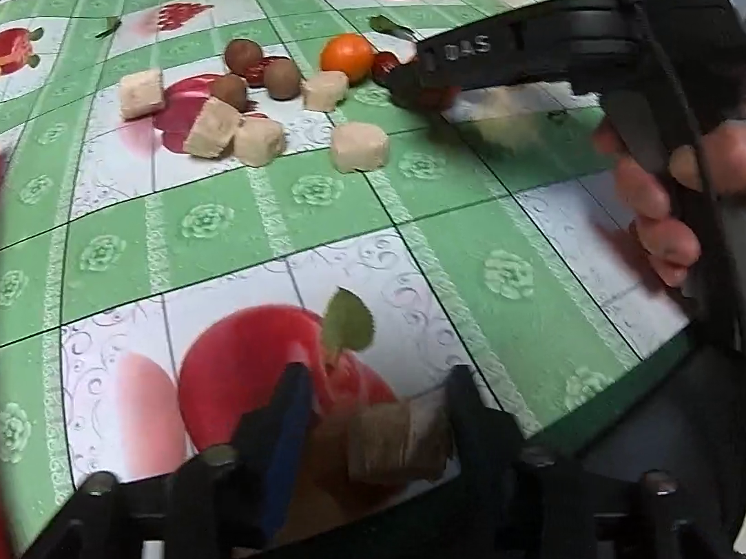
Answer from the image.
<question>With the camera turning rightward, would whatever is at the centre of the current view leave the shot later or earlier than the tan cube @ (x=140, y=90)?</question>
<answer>later</answer>
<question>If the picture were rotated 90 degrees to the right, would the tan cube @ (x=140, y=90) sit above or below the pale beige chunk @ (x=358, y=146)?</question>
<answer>above</answer>
